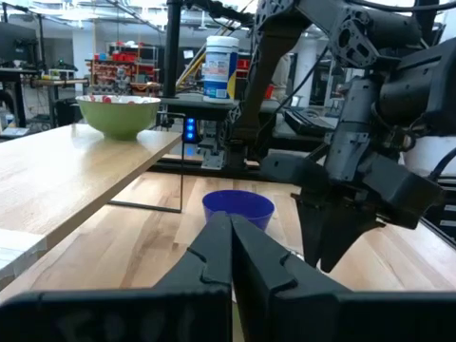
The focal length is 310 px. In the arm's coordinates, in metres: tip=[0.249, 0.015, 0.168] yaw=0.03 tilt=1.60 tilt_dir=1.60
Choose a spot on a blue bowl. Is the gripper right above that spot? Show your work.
Blue bowl: pixel (238, 202)
Spot straight below the gripper: (223, 330)
Offset right in the picture: about 0.058 m
Offset up in the picture: about 0.398 m
Picture right, in the arm's axes = (cos(yaw), sin(yaw)) = (cos(0.03), sin(0.03)) = (1.000, 0.030)
Picture up, in the arm's axes = (-sin(yaw), cos(yaw)) = (-0.030, 1.000)
Move = offset right * picture right + offset up * picture up = 0.058 * (1.000, 0.030) + 0.398 * (-0.030, 1.000) = (0.046, 0.400) m
Goal = tip + move = (0.249, 0.015) + (0.046, 0.400) = (0.295, 0.415) m
Distance to move = sqrt(0.046^2 + 0.400^2) = 0.403 m
Lined up (within 0.02 m)? 0.403 >= 0.02, so no
